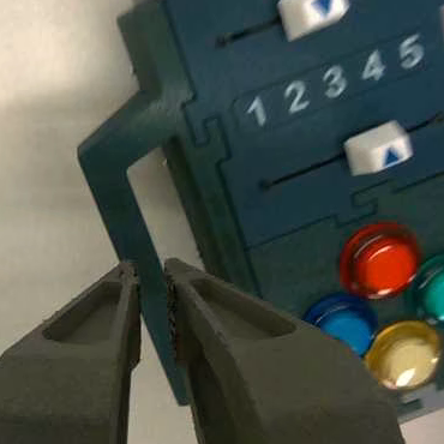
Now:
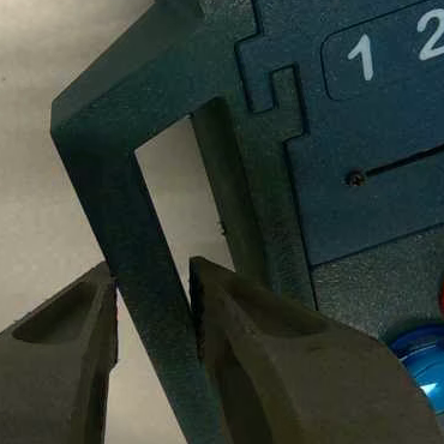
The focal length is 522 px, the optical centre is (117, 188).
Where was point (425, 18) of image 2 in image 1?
[289, 89]
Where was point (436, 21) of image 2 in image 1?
[295, 90]
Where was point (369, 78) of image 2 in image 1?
[262, 123]
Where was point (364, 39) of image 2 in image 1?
[256, 100]
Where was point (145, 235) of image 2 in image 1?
[134, 221]
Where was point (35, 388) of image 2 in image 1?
on the gripper
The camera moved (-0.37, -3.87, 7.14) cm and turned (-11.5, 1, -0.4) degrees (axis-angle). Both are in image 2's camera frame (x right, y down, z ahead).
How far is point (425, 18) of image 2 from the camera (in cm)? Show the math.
Match in image 1: (289, 89)
Lens distortion: small
Corrected for the turn = (289, 89) rotated by (11.5, -1, 0.4) degrees = (290, -23)
Disparity in x = 290 - 425 = -135 px
Pixels from centre = 290 - 117 = 173 px
Depth = (focal length · move right - pixels from centre · move ahead) / disparity = (522 · (-0.37) - 173 · 7.14) / (-135) = (-193.14 - 1235.22) / (-135) = -1428.36 / (-135) = 10.6 cm
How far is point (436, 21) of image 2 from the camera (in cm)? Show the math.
Match in image 1: (295, 90)
Lens distortion: small
Corrected for the turn = (295, 90) rotated by (11.5, -1, 0.4) degrees = (296, -22)
Disparity in x = 296 - 436 = -140 px
Pixels from centre = 296 - 117 = 179 px
Depth = (focal length · move right - pixels from centre · move ahead) / disparity = (522 · (-0.37) - 179 · 7.14) / (-140) = (-193.14 - 1278.06) / (-140) = -1471.2 / (-140) = 10.5 cm
